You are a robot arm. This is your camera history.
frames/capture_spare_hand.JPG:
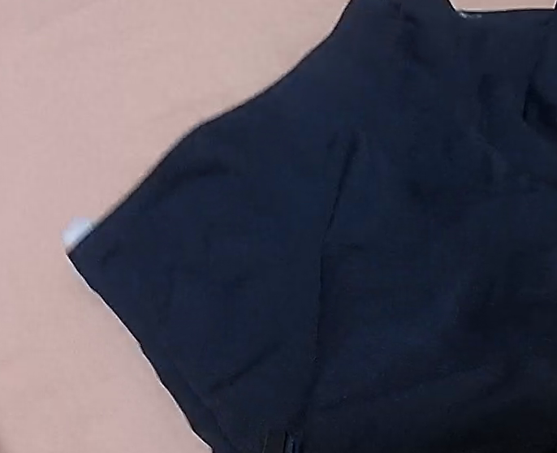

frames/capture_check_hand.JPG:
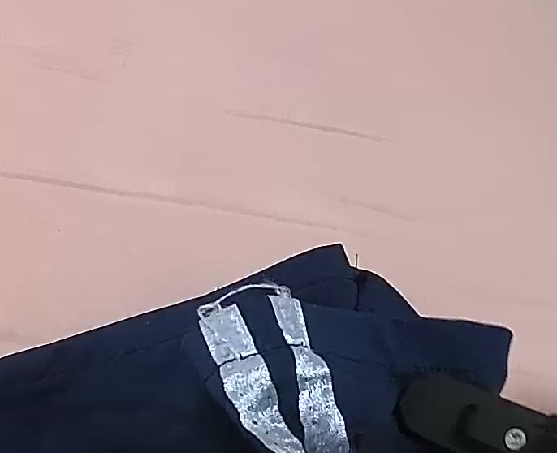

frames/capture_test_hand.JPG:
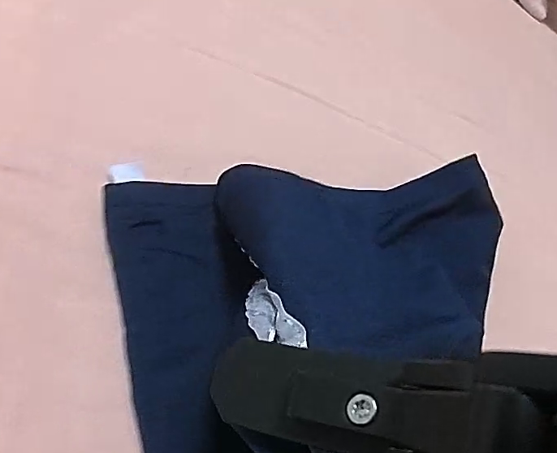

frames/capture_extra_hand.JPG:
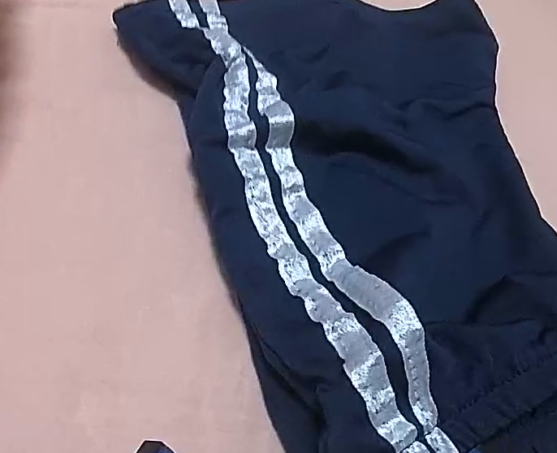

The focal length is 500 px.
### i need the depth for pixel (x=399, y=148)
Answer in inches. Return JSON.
{"value_in": 7.8}

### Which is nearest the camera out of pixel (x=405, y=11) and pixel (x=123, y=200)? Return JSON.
{"value": "pixel (x=123, y=200)"}

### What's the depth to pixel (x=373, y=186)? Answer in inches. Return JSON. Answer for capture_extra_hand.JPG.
{"value_in": 7.4}

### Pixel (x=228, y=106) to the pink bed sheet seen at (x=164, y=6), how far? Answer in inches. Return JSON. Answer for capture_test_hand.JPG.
{"value_in": 3.7}

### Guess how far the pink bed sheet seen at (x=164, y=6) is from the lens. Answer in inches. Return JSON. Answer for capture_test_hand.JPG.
{"value_in": 11.5}

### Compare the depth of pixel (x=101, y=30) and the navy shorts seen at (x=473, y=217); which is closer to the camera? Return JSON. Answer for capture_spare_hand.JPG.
{"value": "navy shorts seen at (x=473, y=217)"}

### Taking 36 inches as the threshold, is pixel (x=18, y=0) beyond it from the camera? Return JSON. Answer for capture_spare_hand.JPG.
{"value": false}

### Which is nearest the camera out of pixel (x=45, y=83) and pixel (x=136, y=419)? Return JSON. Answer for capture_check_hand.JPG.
{"value": "pixel (x=136, y=419)"}

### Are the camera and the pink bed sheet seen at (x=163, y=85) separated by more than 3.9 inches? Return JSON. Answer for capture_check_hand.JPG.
{"value": true}

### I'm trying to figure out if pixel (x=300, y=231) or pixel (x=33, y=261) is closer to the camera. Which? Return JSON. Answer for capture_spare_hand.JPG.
{"value": "pixel (x=300, y=231)"}

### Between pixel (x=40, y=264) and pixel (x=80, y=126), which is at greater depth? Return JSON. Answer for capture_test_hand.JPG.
{"value": "pixel (x=80, y=126)"}

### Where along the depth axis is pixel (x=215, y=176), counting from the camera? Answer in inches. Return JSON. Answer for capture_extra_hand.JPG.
{"value_in": 6.8}

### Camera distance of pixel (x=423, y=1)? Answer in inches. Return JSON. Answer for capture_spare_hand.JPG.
{"value_in": 9.8}

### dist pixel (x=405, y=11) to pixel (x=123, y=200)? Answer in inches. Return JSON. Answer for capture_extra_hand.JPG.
{"value_in": 8.2}

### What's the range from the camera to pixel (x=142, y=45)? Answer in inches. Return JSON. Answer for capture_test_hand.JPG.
{"value_in": 10.5}

